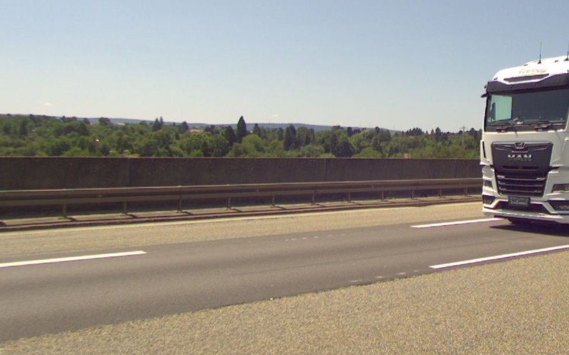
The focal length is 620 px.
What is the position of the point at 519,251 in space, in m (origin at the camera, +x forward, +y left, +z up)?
(10.01, -3.91, -1.21)

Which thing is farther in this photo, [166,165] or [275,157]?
[275,157]

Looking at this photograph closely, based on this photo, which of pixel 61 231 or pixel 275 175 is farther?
pixel 275 175

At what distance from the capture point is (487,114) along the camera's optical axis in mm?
13348

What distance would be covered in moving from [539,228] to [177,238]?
7.34m

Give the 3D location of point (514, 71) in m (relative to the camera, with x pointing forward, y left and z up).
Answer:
(13.00, -5.01, 2.22)

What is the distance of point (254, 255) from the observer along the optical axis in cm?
981

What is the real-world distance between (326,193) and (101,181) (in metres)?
6.70

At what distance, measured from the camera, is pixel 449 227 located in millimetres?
13070

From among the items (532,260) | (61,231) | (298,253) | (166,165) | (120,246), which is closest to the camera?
(532,260)

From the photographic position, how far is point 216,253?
1006 centimetres

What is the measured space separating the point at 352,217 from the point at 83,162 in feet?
21.5

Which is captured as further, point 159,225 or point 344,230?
point 159,225

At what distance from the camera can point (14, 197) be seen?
13990 mm

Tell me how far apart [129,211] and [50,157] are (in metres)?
2.10

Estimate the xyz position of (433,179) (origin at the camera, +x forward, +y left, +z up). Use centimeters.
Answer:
(2025, -496, -8)

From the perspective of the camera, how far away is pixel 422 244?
10630 mm

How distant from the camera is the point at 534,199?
39.8 ft

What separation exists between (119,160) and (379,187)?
7.55 m

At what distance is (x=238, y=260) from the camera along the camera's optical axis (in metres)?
9.27

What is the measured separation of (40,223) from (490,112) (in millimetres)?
9854

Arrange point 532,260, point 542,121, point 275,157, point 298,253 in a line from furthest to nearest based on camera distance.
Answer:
point 275,157
point 542,121
point 298,253
point 532,260

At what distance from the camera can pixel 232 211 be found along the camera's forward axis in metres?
16.3
